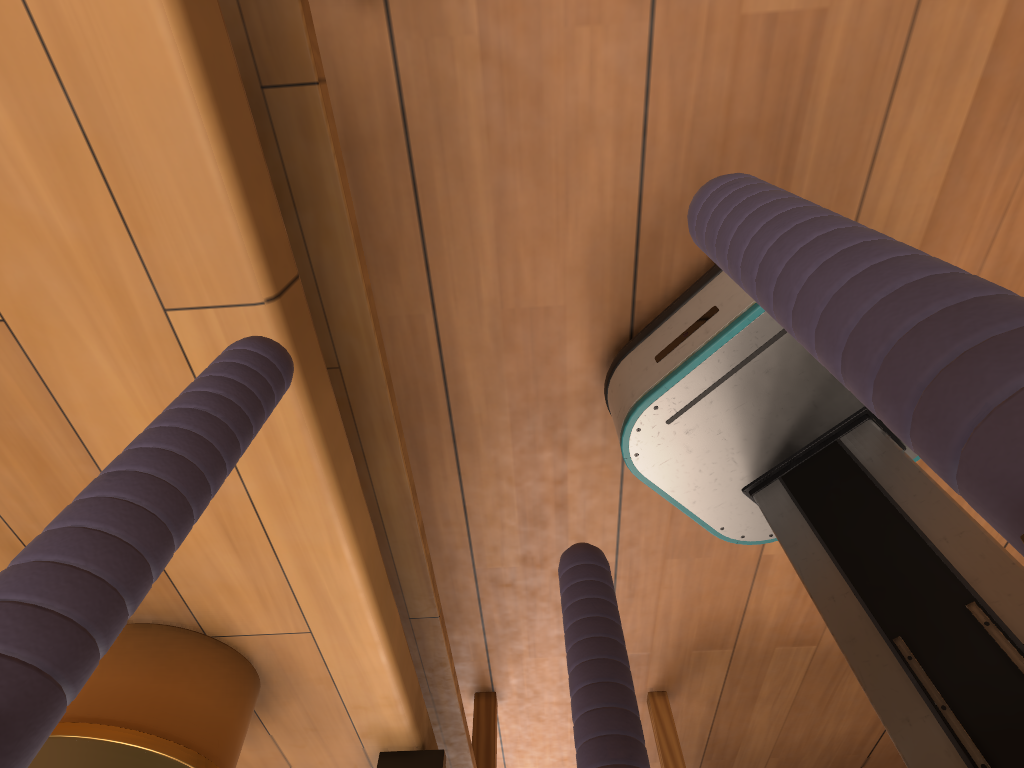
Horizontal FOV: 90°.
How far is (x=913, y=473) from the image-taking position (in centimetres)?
78.2

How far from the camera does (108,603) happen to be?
0.227 feet

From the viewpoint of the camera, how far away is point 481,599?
158.8 cm

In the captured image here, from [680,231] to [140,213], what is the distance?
0.926m

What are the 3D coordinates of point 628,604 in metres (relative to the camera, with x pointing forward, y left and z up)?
(1.606, -0.367, -0.694)

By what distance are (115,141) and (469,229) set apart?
30.86 inches

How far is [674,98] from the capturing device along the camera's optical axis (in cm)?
87.5

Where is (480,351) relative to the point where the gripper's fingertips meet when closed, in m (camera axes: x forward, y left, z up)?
(0.989, 0.072, 0.075)

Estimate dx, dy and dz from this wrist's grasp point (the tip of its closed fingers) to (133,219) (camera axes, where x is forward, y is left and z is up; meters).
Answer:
(0.112, 0.189, 0.084)

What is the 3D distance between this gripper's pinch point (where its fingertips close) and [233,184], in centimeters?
20.1

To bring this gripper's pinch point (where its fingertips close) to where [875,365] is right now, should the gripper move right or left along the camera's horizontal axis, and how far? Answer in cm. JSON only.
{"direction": "right", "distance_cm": 3.6}

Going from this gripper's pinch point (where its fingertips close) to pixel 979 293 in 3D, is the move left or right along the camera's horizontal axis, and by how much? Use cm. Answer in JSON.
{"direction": "right", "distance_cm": 4.3}

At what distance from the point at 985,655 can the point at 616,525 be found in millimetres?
863

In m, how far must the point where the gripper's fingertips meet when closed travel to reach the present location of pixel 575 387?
1.050

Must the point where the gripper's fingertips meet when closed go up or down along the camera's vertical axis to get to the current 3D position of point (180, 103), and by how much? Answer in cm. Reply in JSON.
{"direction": "up", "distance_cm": 12.7}

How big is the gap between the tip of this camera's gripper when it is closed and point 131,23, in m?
0.231

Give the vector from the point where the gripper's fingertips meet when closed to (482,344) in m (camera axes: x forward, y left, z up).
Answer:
(0.979, 0.067, 0.089)

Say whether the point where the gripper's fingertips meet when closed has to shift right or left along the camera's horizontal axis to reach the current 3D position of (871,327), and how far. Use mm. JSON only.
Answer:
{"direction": "right", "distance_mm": 36}

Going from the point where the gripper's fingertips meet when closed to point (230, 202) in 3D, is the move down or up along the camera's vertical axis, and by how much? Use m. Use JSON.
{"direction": "up", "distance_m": 0.092}

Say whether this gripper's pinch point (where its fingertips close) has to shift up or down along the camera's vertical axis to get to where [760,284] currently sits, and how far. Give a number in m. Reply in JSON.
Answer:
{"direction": "up", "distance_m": 0.018}
